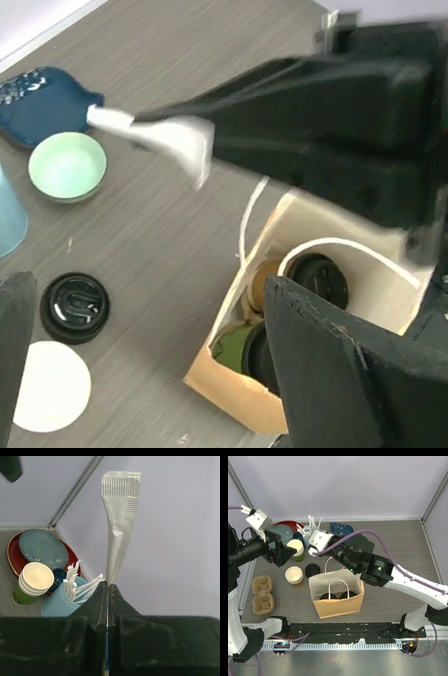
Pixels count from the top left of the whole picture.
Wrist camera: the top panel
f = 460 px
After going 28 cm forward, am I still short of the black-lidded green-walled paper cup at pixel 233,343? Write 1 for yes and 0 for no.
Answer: 0
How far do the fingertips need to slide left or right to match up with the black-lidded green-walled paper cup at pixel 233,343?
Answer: Right 8 cm
